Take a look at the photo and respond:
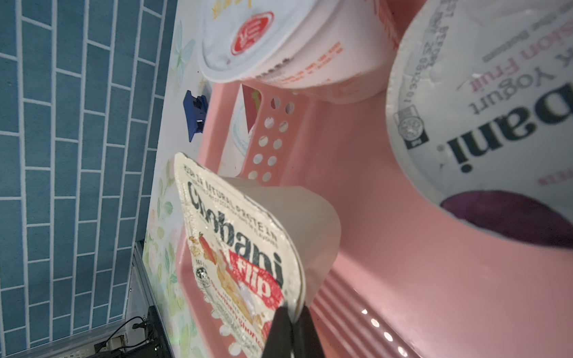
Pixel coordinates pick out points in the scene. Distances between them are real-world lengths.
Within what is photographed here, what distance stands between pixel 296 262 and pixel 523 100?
8.5cm

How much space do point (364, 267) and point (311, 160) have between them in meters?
0.090

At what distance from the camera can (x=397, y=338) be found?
14.4cm

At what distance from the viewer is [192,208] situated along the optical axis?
0.405 ft

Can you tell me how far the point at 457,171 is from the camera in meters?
0.082

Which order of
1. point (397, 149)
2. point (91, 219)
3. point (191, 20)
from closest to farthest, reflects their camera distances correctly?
1. point (397, 149)
2. point (191, 20)
3. point (91, 219)

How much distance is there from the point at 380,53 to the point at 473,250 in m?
0.106

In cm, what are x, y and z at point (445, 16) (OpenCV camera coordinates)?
(5.8, -5.5, 8.5)

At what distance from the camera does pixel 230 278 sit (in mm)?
116

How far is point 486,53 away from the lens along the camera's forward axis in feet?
0.254

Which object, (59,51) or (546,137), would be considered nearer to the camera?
(546,137)

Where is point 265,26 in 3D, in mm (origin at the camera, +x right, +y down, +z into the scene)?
(-8, -58, 95)

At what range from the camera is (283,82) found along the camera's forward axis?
125mm

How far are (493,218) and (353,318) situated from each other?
127mm

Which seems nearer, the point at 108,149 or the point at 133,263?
the point at 108,149

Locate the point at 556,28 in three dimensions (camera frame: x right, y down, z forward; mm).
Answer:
(78, -41, 67)

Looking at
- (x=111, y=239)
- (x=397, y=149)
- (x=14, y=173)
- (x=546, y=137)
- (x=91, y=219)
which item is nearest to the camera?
(x=546, y=137)

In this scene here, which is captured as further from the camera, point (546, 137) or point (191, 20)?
point (191, 20)

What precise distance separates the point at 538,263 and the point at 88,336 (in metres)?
0.971

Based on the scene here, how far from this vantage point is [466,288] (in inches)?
4.71

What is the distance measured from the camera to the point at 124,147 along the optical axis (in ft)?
1.796

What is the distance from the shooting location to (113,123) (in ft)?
1.698

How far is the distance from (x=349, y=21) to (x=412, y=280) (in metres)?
0.135
